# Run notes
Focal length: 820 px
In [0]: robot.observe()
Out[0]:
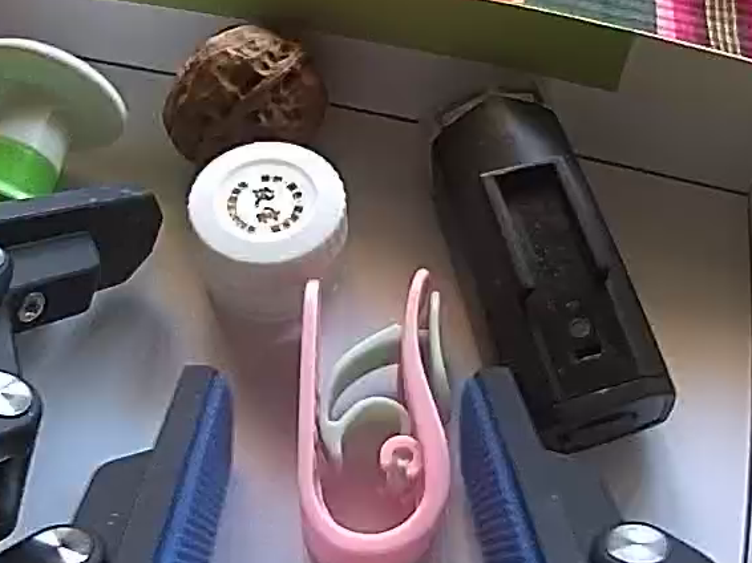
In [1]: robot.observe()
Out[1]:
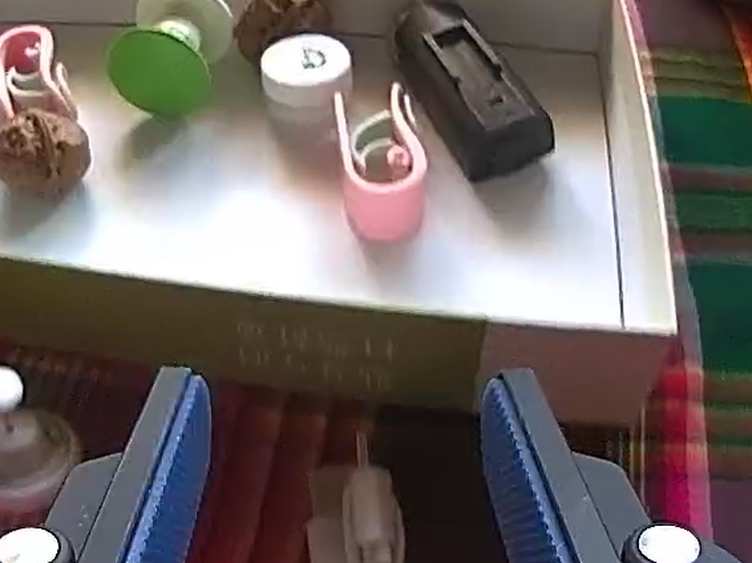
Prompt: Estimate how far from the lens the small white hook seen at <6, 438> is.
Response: 152 millimeters

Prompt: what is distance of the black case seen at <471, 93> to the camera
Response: 224 millimeters

